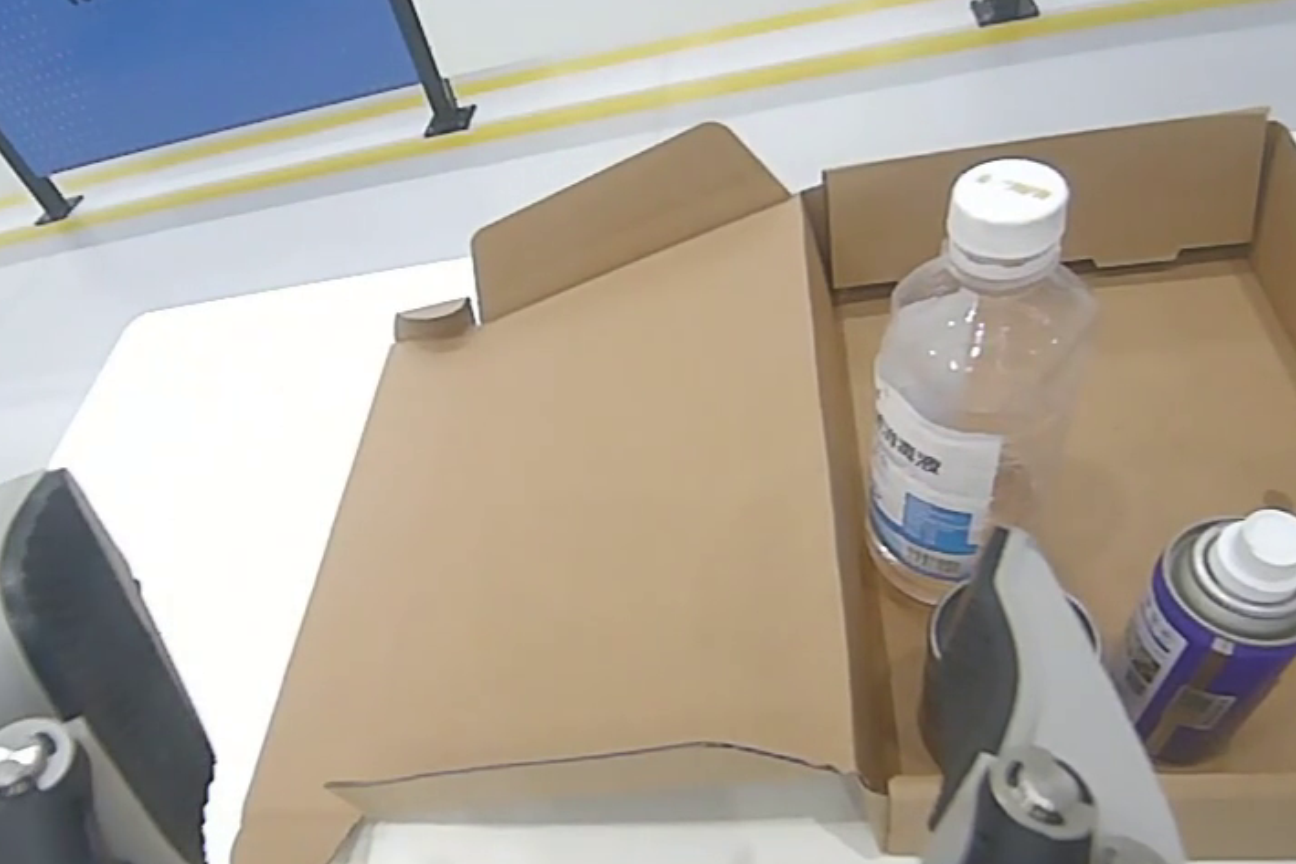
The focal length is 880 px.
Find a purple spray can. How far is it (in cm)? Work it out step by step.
Pixel: (1221, 629)
Opposite edges: (1150, 573), (1275, 680)
Span in the image = √((1275 − 1150)² + (680 − 573)²) = 165 px
True span ≈ 4.5 cm
Distance from the camera = focal length × true span / span in the image = 880 × 4.5 / 165 = 24.0 cm
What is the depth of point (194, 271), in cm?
233.3
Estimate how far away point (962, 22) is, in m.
2.058
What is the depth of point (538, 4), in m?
2.268
